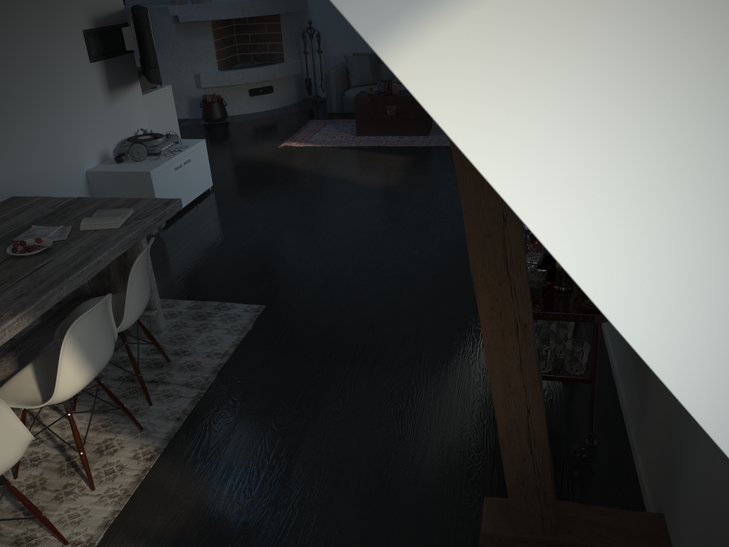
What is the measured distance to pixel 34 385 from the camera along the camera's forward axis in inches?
106

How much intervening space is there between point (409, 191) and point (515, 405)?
419cm

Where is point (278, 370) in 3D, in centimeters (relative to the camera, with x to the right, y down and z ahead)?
(-47, 52, 341)

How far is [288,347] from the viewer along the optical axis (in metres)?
3.60

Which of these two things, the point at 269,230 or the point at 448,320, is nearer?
the point at 448,320

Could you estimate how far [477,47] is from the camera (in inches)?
29.6

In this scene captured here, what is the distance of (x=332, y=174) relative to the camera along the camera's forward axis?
259 inches

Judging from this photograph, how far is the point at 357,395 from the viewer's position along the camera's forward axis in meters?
3.16

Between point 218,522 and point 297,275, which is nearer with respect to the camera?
point 218,522

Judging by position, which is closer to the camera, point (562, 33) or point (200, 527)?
point (562, 33)

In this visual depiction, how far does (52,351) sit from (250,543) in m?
1.30

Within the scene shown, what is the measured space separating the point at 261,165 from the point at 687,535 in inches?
232

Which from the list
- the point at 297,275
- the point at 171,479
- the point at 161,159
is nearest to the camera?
the point at 171,479

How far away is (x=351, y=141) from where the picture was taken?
7802mm

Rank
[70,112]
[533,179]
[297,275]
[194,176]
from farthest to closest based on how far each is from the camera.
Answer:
[194,176] > [70,112] > [297,275] > [533,179]

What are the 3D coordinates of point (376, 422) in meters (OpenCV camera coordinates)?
(0.06, 0.70, 2.97)

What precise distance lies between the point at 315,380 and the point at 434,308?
995 mm

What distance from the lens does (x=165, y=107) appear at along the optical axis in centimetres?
660

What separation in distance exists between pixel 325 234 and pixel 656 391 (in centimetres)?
317

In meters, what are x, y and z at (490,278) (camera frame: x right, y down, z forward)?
(0.35, 0.01, 1.77)

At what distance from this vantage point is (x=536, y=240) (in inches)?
113

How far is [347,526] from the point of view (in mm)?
2425

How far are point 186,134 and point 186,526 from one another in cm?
704
